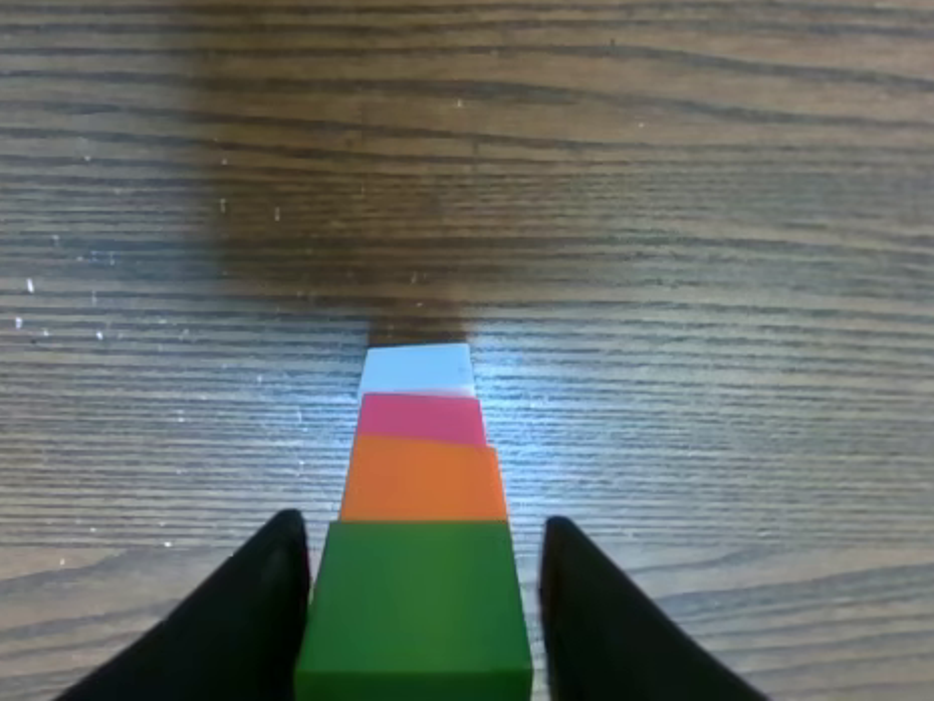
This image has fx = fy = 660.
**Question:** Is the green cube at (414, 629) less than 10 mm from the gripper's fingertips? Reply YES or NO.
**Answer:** NO

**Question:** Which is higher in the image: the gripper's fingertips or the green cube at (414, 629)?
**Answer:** the gripper's fingertips

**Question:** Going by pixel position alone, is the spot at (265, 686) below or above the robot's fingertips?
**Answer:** below

